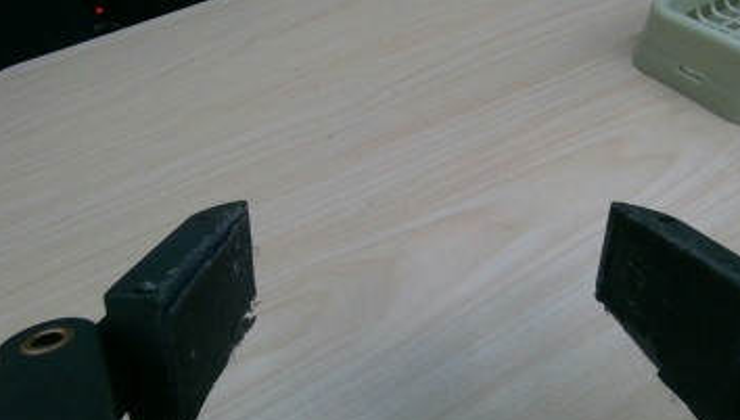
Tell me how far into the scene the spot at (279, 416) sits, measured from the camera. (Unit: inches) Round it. Along the camera's viewing axis, the spot at (279, 416) is 6 in out.
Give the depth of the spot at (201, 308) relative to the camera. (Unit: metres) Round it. Relative to the camera, the spot at (201, 308) sits at a depth of 0.08 m.
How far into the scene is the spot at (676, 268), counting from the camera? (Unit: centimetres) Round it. The camera is separated from the spot at (676, 268) by 8 cm.
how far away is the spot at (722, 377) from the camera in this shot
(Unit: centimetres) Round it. The distance from the camera to the spot at (722, 377) is 7 cm.
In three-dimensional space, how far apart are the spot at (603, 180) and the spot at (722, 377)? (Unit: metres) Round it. The actual distance between the spot at (603, 180) and the spot at (722, 377) is close to 0.14 m.
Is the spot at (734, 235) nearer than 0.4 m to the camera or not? Yes.
